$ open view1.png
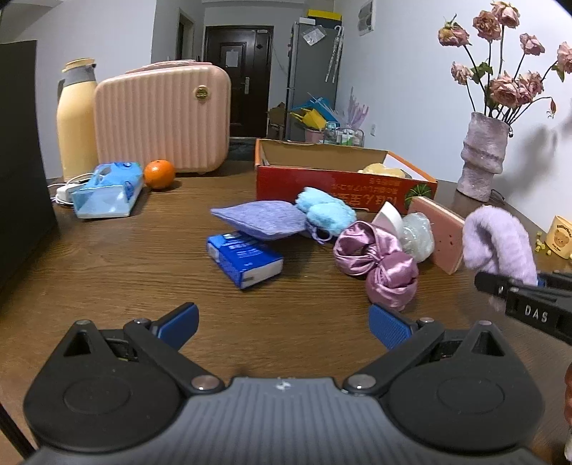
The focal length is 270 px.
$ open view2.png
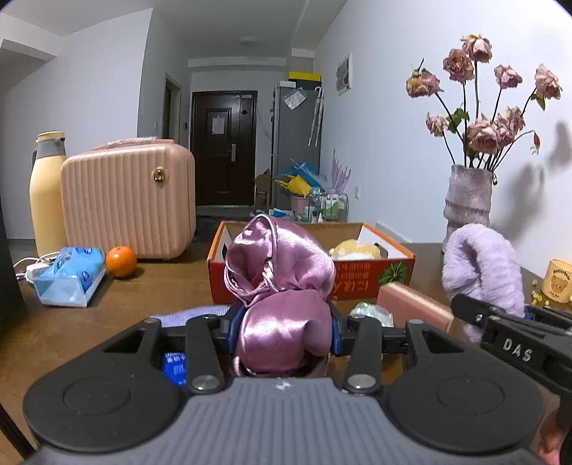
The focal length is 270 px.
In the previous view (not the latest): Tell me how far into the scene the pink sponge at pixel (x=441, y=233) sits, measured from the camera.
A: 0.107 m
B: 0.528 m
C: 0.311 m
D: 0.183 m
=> C
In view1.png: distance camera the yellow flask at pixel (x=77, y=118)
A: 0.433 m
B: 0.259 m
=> A
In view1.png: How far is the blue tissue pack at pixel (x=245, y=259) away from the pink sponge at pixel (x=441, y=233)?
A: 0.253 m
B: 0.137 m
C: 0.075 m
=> A
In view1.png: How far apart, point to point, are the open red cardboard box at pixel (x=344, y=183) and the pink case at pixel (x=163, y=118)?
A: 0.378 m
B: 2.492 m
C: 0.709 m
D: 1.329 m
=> A
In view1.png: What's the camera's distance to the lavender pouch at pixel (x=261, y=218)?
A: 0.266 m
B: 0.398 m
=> A
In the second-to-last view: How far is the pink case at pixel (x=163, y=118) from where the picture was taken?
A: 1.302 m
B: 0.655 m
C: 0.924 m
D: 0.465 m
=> D
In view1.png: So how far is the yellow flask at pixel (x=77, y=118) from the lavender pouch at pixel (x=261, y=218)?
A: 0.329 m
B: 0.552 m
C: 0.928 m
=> B
